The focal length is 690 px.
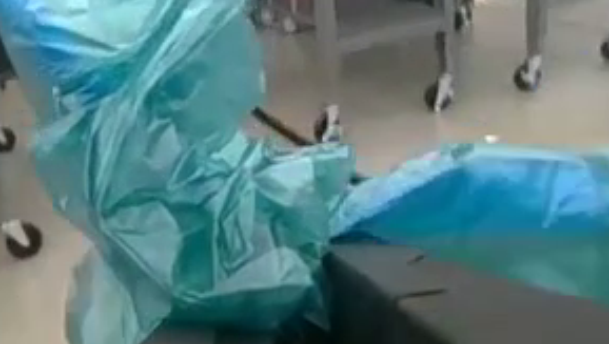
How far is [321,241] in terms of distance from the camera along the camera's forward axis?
86 millimetres

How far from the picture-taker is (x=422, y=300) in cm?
6.4

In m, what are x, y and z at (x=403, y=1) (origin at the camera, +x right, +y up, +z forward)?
(0.459, 0.815, 3.287)

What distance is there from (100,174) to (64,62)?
0.017 meters

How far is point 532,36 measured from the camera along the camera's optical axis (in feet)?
10.401

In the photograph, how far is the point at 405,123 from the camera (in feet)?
9.805

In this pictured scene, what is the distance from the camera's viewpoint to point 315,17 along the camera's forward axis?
2.751 metres

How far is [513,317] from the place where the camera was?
5.8 centimetres

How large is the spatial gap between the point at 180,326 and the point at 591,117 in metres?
3.009

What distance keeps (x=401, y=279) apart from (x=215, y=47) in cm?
4.1

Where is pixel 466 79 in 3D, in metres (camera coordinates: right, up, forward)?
(0.758, 0.449, 3.369)

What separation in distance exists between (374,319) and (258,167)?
2.6cm

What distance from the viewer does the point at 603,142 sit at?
8.705ft

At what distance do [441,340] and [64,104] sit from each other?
2.39 inches

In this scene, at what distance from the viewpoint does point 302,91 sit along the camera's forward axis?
131.22 inches

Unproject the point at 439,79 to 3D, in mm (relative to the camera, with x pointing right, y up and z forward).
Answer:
(585, 417, 3124)

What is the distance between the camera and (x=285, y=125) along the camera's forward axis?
3026 millimetres
